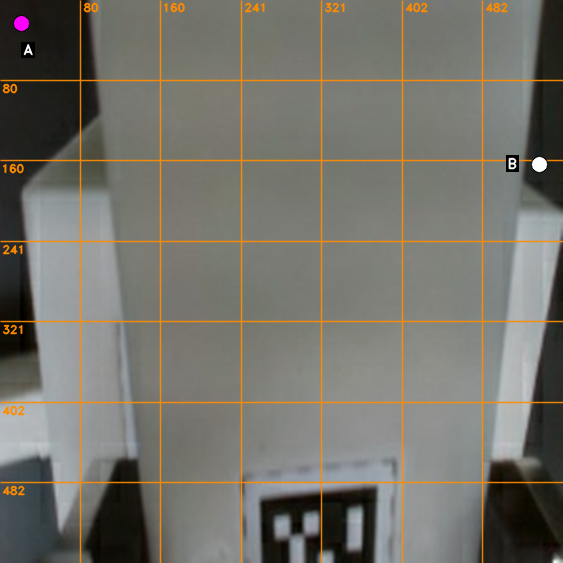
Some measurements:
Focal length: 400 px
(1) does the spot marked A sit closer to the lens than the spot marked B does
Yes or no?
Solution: Yes
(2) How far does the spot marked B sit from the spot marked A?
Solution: 11.0 inches
